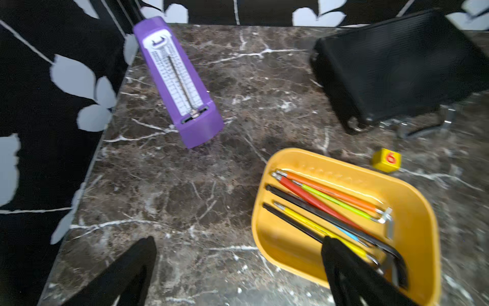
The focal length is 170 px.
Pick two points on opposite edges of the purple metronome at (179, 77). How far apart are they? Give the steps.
True size: about 5.9 cm
Opposite edges: (158, 89), (195, 70)
Size in the image = sqrt((195 - 158)^2 + (89 - 70)^2) = 42 px
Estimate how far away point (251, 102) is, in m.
0.39
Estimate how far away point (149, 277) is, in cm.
9.0
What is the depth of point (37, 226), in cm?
30.8
